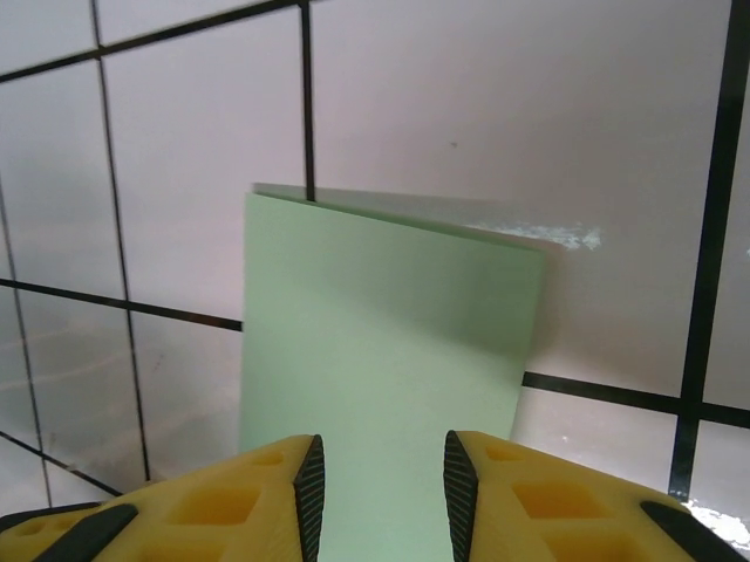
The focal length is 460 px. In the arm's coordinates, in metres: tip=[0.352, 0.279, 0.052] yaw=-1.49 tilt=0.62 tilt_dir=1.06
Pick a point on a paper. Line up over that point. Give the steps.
Paper: at (388, 351)
Where the gripper would land: (455, 394)
Error right in the image ≈ -0.020 m
Error up in the image ≈ 0.010 m
Image right, in the arm's axes = (cos(yaw), sin(yaw)) = (cos(-1.49), sin(-1.49)) = (0.081, -0.997)
Image up, in the arm's axes = (-sin(yaw), cos(yaw)) = (0.997, 0.081)
Move = error right × image right + error up × image up = -0.020 × (0.081, -0.997) + 0.010 × (0.997, 0.081) = (0.008, 0.021) m
Target = tip + move = (0.352, 0.279) + (0.008, 0.021) = (0.360, 0.300) m
Distance to move = √(0.008² + 0.021²) = 0.022 m
Lined up before moving (within 0.02 m)? 0.022 ≥ 0.02, so no
